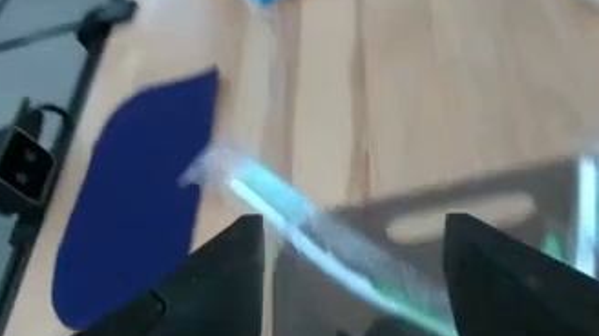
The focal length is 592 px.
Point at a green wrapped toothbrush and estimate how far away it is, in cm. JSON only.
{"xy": [329, 249], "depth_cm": 21.8}
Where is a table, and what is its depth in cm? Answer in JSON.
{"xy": [475, 61], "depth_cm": 35.4}
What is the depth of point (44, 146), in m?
0.417
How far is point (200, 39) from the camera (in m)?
0.469
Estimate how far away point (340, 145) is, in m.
0.352
